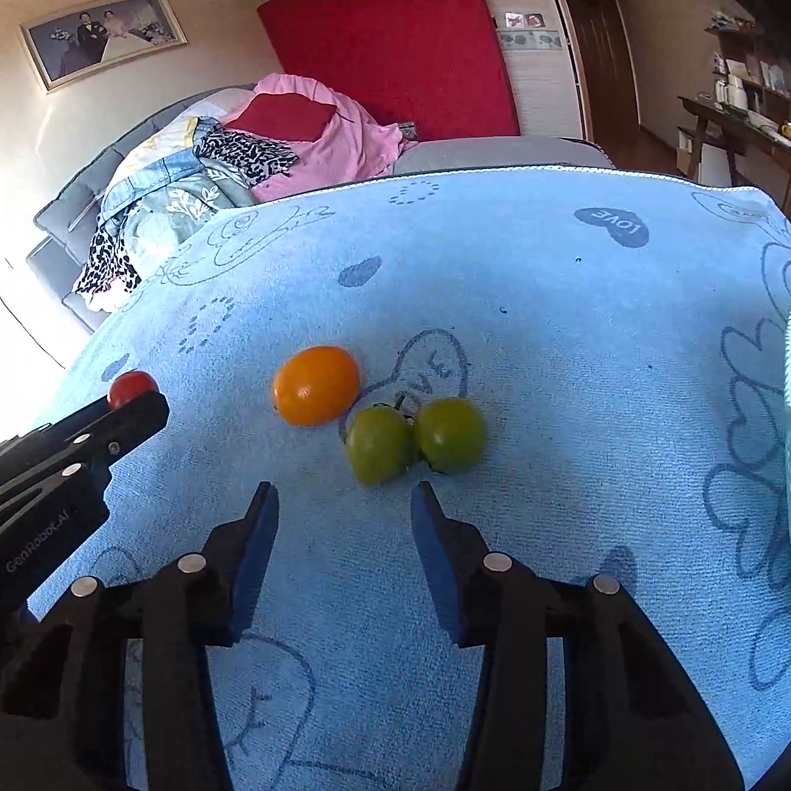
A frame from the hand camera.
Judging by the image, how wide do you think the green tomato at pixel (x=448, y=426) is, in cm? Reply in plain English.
The green tomato at pixel (x=448, y=426) is roughly 2.7 cm across.
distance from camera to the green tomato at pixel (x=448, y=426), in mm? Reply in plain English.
The green tomato at pixel (x=448, y=426) sits 137 mm from the camera.
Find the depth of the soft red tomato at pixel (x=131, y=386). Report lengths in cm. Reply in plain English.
The distance between the lens and the soft red tomato at pixel (x=131, y=386) is 15.4 cm.
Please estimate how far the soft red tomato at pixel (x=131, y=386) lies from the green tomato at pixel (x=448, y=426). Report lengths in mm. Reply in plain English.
From the soft red tomato at pixel (x=131, y=386) to the green tomato at pixel (x=448, y=426) it is 140 mm.
